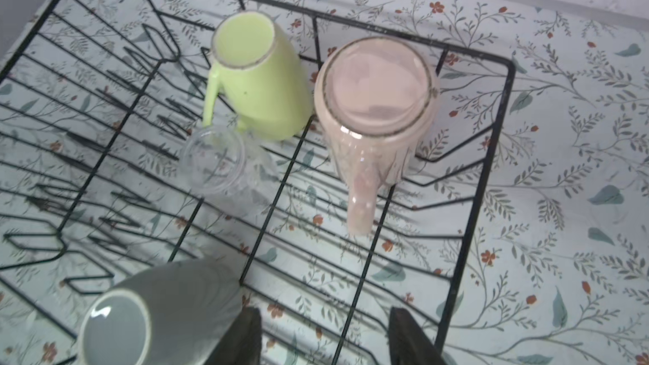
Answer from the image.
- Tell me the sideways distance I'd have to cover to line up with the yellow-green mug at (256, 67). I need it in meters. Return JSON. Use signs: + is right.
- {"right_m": -0.057}
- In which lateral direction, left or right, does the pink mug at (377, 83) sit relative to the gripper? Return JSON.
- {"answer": "right"}
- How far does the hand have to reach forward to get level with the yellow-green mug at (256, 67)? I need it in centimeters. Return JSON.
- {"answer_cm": 17.3}
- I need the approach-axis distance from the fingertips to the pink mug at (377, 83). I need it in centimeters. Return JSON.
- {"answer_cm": 13.2}
